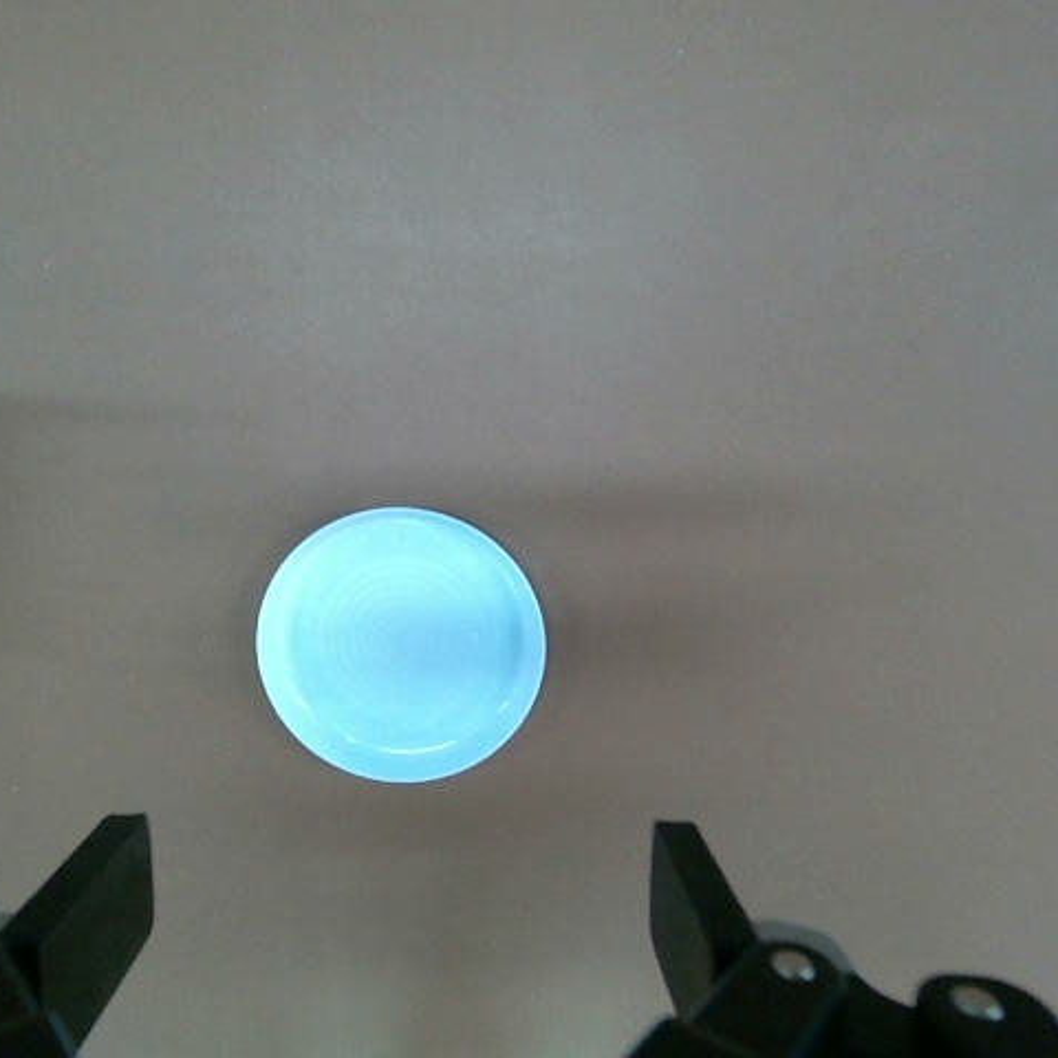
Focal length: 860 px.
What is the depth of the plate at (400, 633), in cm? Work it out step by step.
True span ≈ 18.6 cm
Opposite edges: (256, 644), (545, 644)
Span in pixels = 545 - 256 = 289 px
Distance from the camera = focal length × true span / span in pixels = 860 × 18.6 / 289 = 55.3 cm
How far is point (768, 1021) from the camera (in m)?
0.095
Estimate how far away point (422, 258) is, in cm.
51.3
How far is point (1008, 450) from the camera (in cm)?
52.6
